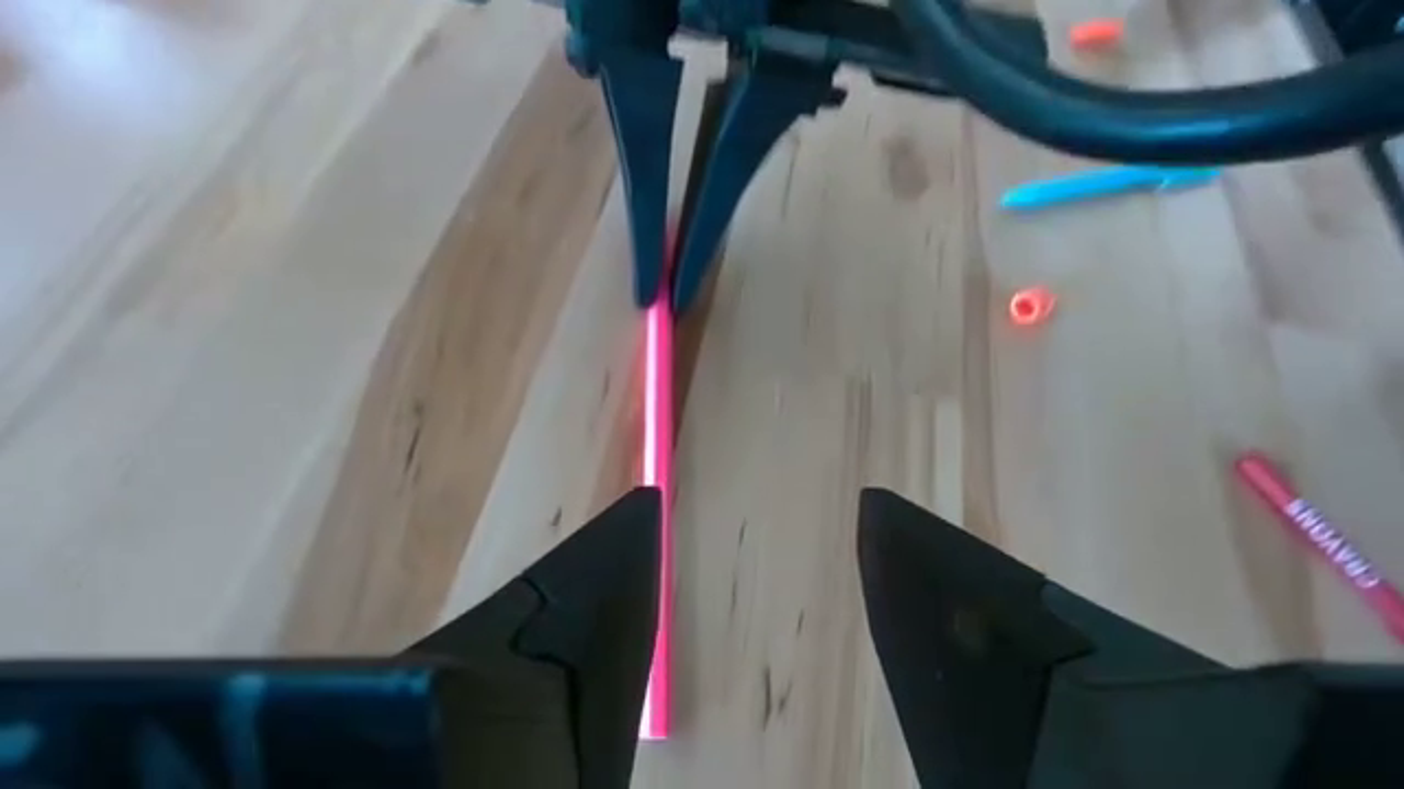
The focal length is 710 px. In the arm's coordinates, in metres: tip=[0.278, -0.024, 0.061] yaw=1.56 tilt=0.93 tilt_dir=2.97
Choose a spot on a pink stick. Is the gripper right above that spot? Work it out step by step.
Pink stick: at (661, 316)
Where the gripper would land: (685, 645)
Offset right in the image ≈ -0.010 m
Offset up in the image ≈ 0.096 m
Image right, in the arm's axes = (cos(yaw), sin(yaw)) = (cos(1.56), sin(1.56)) = (0.011, 1.000)
Image up, in the arm's axes = (-sin(yaw), cos(yaw)) = (-1.000, 0.011)
Move = offset right · image right + offset up · image up = -0.010 · (0.011, 1.000) + 0.096 · (-1.000, 0.011) = (-0.096, -0.009) m
Goal = tip + move = (0.278, -0.024) + (-0.096, -0.009) = (0.182, -0.033) m
Length of the move = √((-0.096)² + (-0.009)²) = 0.096 m
Lined up (within 0.02 m)? 0.096 ≥ 0.02, so no
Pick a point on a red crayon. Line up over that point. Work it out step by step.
Red crayon: at (1308, 524)
Where the gripper would land: (685, 645)
Offset right in the image ≈ 0.211 m
Offset up in the image ≈ 0.047 m
Image right, in the arm's axes = (cos(yaw), sin(yaw)) = (cos(1.56), sin(1.56)) = (0.011, 1.000)
Image up, in the arm's axes = (-sin(yaw), cos(yaw)) = (-1.000, 0.011)
Move = offset right · image right + offset up · image up = 0.211 · (0.011, 1.000) + 0.047 · (-1.000, 0.011) = (-0.045, 0.212) m
Goal = tip + move = (0.278, -0.024) + (-0.045, 0.212) = (0.233, 0.188) m
Length of the move = √((-0.045)² + 0.212²) = 0.217 m
Lined up before moving (within 0.02 m)? 0.217 ≥ 0.02, so no
